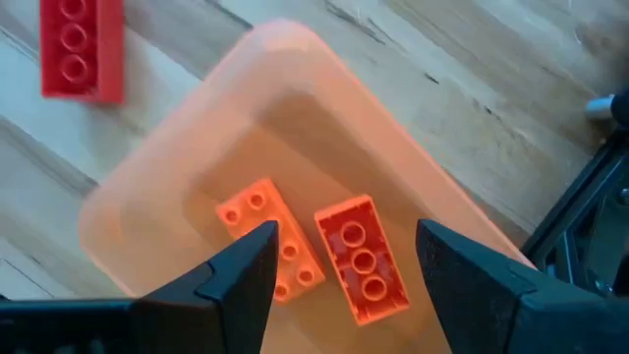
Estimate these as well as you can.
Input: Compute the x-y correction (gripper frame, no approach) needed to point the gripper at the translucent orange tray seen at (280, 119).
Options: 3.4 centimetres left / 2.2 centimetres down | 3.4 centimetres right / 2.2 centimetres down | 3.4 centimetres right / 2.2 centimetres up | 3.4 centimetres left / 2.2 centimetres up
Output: 3.4 centimetres left / 2.2 centimetres up
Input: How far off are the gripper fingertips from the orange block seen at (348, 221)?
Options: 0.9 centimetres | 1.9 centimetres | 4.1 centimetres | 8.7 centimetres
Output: 4.1 centimetres
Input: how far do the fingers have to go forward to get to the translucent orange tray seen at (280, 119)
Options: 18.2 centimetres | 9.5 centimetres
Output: 9.5 centimetres
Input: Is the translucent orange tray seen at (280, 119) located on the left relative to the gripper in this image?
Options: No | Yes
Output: Yes
